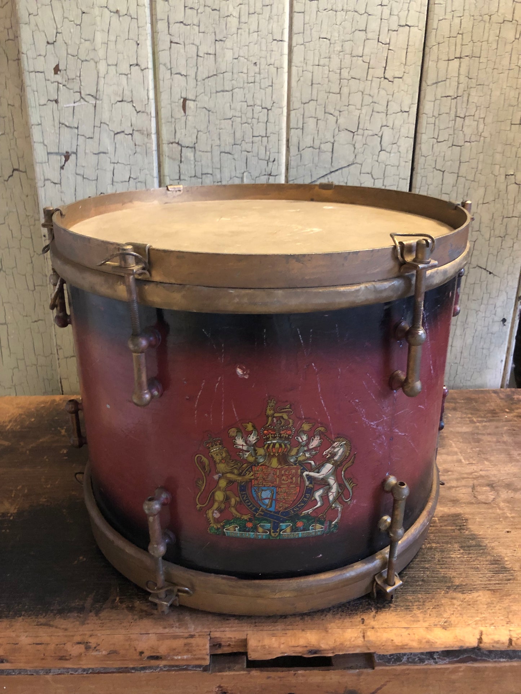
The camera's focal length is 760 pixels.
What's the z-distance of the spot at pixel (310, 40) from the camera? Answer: 994 mm
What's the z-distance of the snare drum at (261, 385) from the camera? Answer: 666 mm
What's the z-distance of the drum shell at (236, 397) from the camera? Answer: 670 mm
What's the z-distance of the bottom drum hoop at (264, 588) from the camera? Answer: 723 mm
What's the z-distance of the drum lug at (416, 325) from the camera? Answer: 655 mm
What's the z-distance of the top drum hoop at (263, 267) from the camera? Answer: 622 mm
